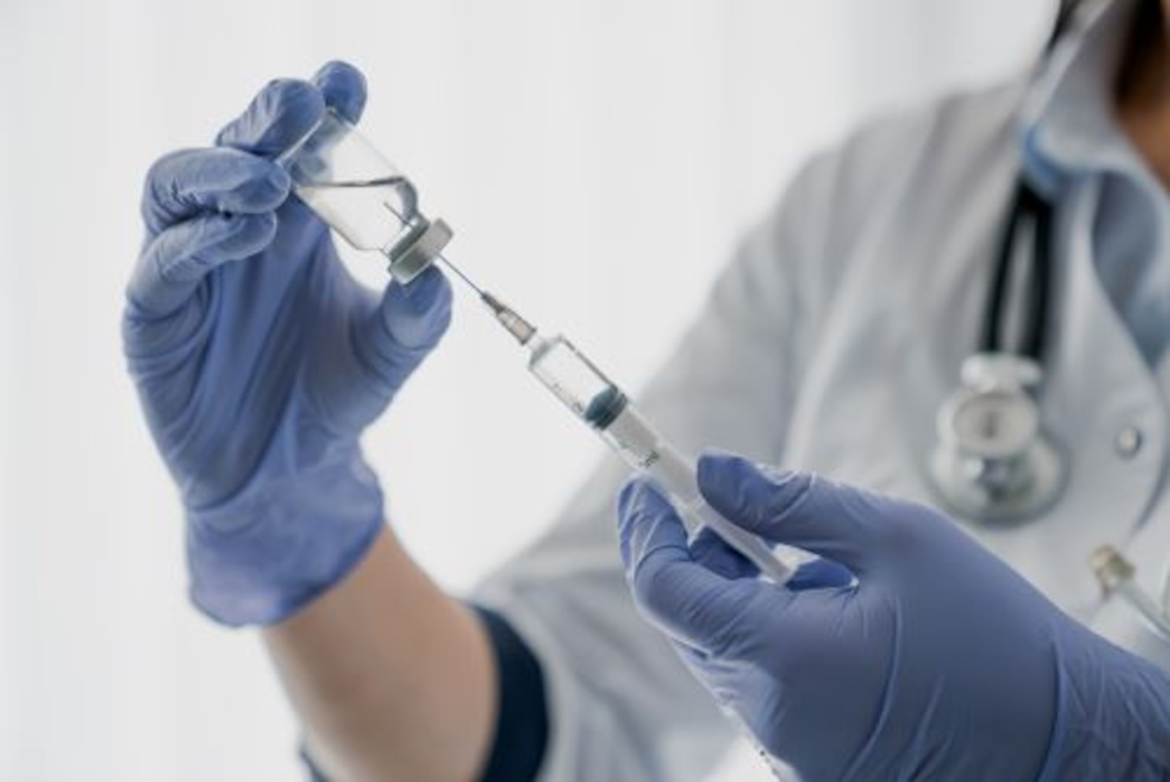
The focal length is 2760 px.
Where along the depth axis is the vaccine vial near (364, 195), counting from the camera?
89.7 cm
How much distance separates the camera from the blue nitrile glove near (268, 358)?
98.4 cm
How far away from the viewer does the syringe near (625, 431) sit?
88.6 cm
What's the camera's distance to the stethoscope chest piece near (995, 444)?
101.4 cm
How far from the camera would you say the surface at (475, 662) is?
108.2 cm
